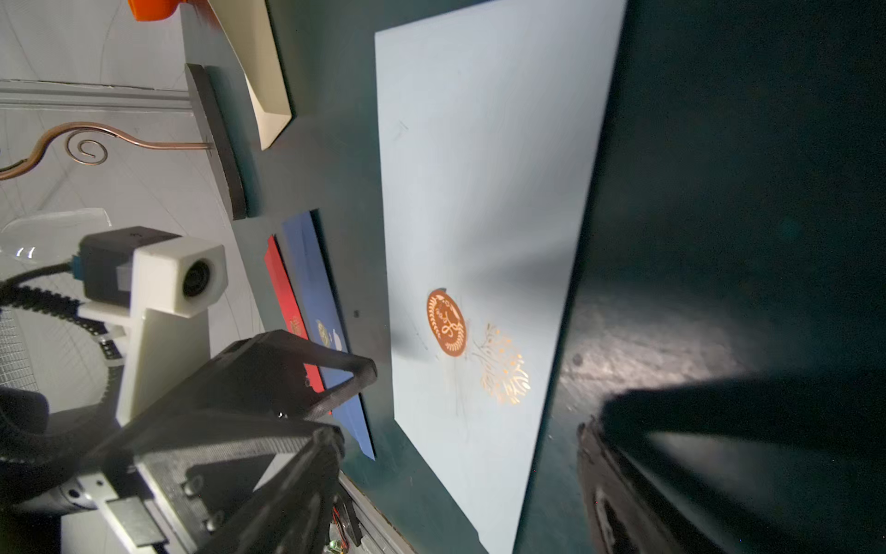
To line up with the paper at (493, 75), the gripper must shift right.
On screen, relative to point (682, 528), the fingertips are higher.
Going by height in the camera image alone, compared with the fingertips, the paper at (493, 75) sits higher.
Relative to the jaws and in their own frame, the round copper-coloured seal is 0 centimetres to the left, 0 centimetres up and 6 centimetres forward.
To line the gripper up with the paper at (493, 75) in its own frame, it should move 1 centimetre to the right and 10 centimetres up.
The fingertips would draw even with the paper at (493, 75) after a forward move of 5 centimetres.
